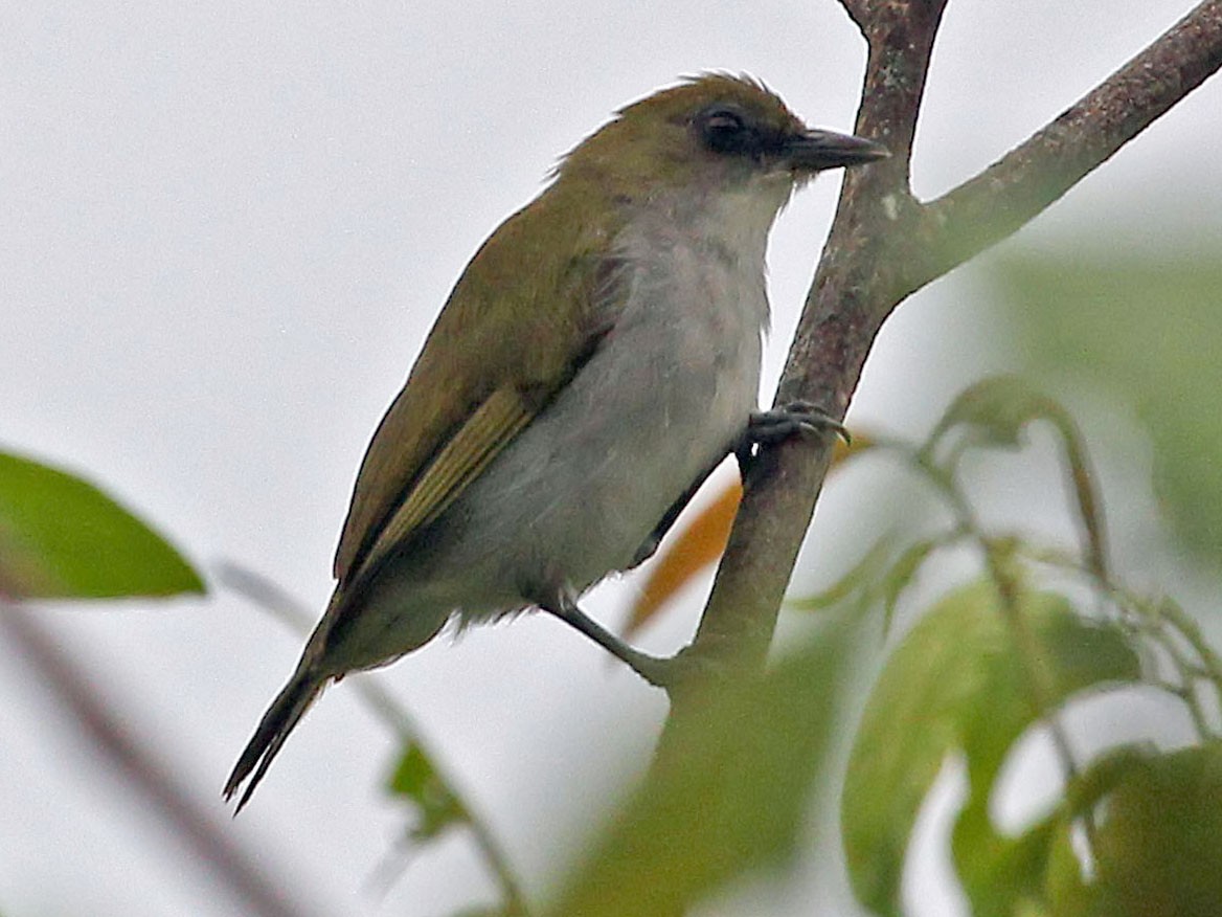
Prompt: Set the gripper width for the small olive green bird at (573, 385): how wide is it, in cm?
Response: 4.4 centimetres.

